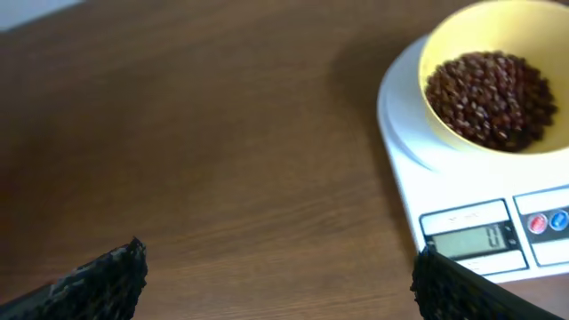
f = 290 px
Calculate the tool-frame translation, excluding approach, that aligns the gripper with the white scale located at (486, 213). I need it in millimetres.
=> Right by 164 millimetres, then down by 68 millimetres
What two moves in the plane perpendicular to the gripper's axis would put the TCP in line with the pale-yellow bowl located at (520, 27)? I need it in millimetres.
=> Right by 180 millimetres, then up by 68 millimetres
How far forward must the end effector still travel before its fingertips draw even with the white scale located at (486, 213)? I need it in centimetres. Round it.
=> 12 centimetres
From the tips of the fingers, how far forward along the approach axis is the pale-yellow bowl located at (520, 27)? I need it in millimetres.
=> 170 millimetres
